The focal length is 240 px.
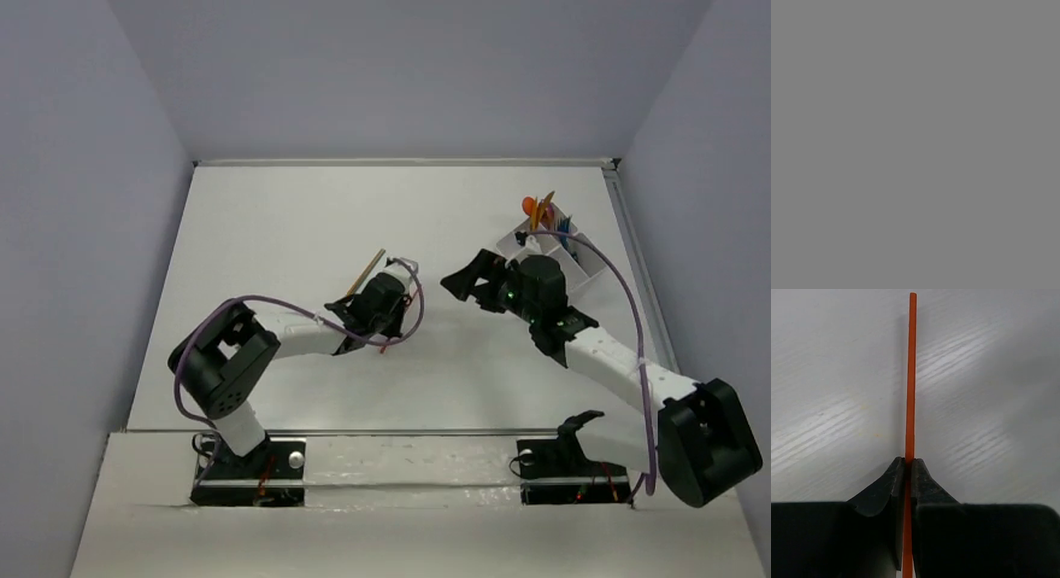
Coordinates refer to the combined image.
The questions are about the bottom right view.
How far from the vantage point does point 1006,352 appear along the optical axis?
0.17 m

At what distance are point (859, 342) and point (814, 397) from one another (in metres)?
0.05

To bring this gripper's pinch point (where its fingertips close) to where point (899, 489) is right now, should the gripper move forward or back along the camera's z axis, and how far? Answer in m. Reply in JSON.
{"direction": "back", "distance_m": 0.054}

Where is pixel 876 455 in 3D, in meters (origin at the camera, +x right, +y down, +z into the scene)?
(-0.026, 0.015, 0.157)

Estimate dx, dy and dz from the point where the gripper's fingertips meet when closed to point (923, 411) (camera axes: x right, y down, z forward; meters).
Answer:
(0.010, -0.033, 0.011)

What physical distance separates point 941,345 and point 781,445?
0.12 meters

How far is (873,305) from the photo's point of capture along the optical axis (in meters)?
0.15

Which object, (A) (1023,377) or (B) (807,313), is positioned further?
(A) (1023,377)

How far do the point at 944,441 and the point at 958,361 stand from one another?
55 mm

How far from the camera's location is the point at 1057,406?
0.17 m

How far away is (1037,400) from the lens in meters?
0.17

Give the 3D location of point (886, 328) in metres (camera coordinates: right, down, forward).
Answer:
(-0.019, -0.068, 0.153)

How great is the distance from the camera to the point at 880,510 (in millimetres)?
66

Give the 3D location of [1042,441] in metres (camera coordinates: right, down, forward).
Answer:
(0.094, 0.006, 0.173)

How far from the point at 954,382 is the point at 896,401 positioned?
4.2 centimetres

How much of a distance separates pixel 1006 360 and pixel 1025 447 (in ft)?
0.21

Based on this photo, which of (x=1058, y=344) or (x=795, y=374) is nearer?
(x=795, y=374)

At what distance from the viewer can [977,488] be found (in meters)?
0.17

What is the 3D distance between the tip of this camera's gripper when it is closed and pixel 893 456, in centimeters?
1.5

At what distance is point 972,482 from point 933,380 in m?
0.08

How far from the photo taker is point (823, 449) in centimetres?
15.3

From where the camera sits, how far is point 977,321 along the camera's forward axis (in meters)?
0.16

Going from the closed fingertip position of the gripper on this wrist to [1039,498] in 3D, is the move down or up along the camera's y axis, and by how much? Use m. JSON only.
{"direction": "down", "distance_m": 0.031}

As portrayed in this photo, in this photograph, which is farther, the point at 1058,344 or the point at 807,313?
the point at 1058,344

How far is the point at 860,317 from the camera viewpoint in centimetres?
15.1
